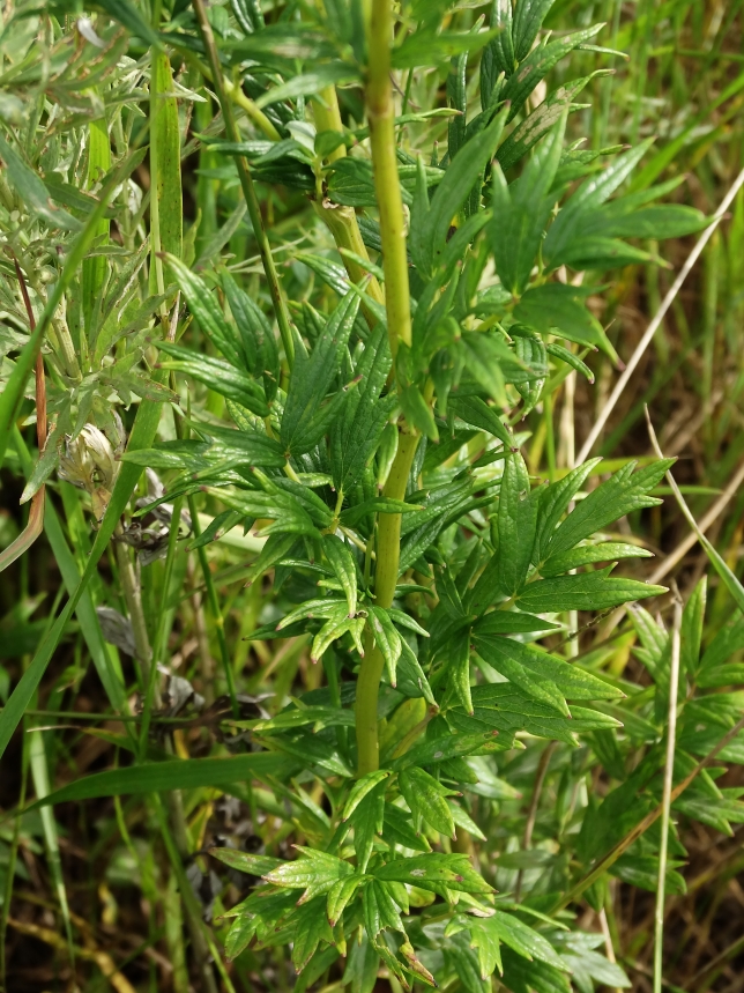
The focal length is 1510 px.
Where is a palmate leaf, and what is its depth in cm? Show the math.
Position in the image: (362, 414)
Endpoints: (341, 491), (385, 327)
Size in the image = sqrt((385 - 341)^2 + (491 - 327)^2) = 170 px
Physical size ≈ 4.0 cm
Depth = focal length * physical size / size in the image = 1510 * 4.0 / 170 = 35.5 cm
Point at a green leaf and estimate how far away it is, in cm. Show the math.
Position in the image: (170, 777)
Endpoints: (31, 805), (290, 763)
Size in the image = sqrt((290 - 31)^2 + (805 - 763)^2) = 262 px
Physical size ≈ 7.7 cm
Depth = focal length * physical size / size in the image = 1510 * 7.7 / 262 = 44.4 cm
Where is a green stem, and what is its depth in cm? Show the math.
Position in the image: (381, 600)
Endpoints: (361, 773), (404, 434)
Size in the image = sqrt((404 - 361)^2 + (773 - 434)^2) = 342 px
Physical size ≈ 8.4 cm
Depth = focal length * physical size / size in the image = 1510 * 8.4 / 342 = 37.1 cm
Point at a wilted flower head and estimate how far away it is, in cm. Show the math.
Position in the image: (90, 466)
Endpoints: (82, 429), (102, 517)
Size in the image = sqrt((102 - 82)^2 + (517 - 429)^2) = 90 px
Physical size ≈ 2.5 cm
Depth = focal length * physical size / size in the image = 1510 * 2.5 / 90 = 41.9 cm
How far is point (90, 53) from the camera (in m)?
0.321
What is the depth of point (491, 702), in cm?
39.5
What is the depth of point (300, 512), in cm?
35.3
